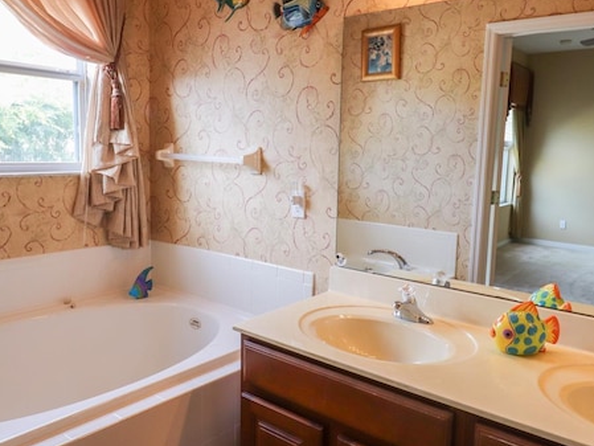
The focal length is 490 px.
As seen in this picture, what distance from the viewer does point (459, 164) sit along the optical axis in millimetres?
1610

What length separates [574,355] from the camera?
133cm

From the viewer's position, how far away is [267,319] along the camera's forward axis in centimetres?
154

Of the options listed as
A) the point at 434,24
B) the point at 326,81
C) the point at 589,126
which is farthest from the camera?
the point at 326,81

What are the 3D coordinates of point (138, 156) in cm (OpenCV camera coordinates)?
(-80, -33, 245)

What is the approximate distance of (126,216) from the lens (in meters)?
2.47

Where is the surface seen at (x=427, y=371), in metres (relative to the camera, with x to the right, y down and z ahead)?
(0.32, 0.36, 1.21)

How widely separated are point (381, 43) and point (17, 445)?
5.58 ft

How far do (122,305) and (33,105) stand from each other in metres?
1.04

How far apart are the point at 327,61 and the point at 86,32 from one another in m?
1.19

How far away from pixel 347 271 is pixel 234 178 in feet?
2.49

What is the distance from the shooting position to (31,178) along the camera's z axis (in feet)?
7.25

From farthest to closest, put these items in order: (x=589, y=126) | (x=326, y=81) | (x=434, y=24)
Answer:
(x=326, y=81), (x=434, y=24), (x=589, y=126)

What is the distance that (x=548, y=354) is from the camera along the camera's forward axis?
4.36 feet

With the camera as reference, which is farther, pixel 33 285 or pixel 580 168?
pixel 33 285

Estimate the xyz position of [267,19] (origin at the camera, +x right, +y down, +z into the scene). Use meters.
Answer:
(-0.13, -0.88, 2.08)

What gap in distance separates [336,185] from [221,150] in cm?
67

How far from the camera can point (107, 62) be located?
2.35 meters

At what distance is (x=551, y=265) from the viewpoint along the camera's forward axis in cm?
147

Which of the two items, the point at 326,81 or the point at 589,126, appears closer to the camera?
the point at 589,126

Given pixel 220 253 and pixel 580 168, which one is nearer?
pixel 580 168

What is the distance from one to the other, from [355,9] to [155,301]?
65.8 inches

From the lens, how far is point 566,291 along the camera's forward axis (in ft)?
4.70
